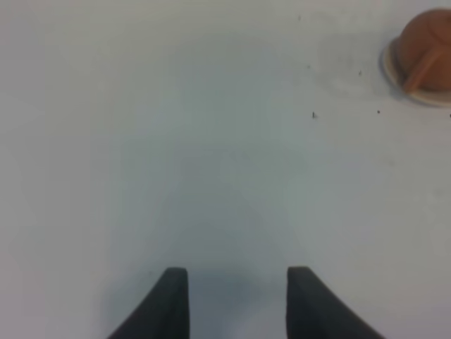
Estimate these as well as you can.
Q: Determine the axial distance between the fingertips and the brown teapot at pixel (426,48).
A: 33.4 centimetres
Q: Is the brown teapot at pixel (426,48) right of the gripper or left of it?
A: Right
